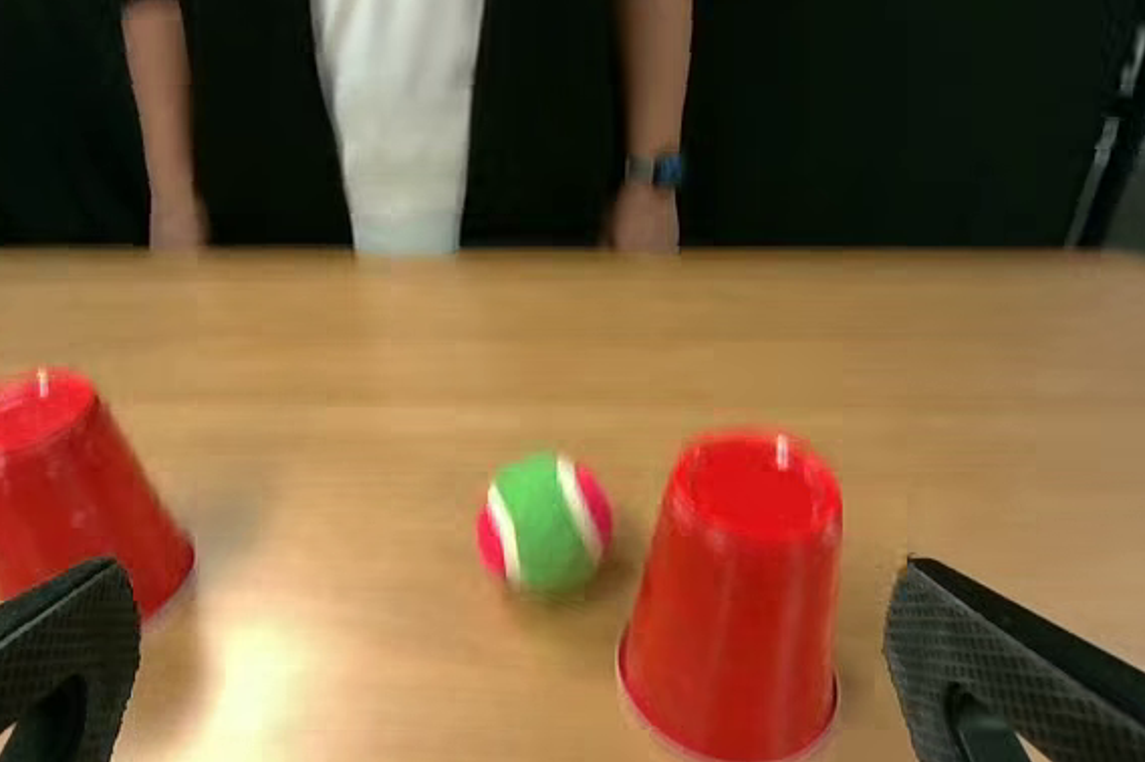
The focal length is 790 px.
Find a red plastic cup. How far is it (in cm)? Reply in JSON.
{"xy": [728, 642], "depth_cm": 28.4}
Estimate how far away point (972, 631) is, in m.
0.076
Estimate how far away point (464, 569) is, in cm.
40.6
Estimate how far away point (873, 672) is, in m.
0.344
